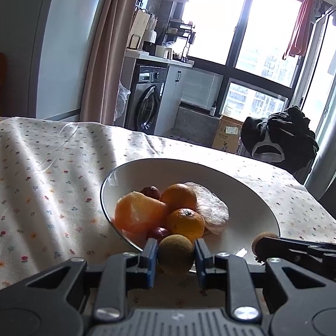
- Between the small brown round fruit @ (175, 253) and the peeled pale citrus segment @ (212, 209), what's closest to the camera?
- the small brown round fruit
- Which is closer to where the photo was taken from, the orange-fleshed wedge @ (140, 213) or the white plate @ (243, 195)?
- the orange-fleshed wedge
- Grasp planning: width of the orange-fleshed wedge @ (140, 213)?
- approximately 0.035 m
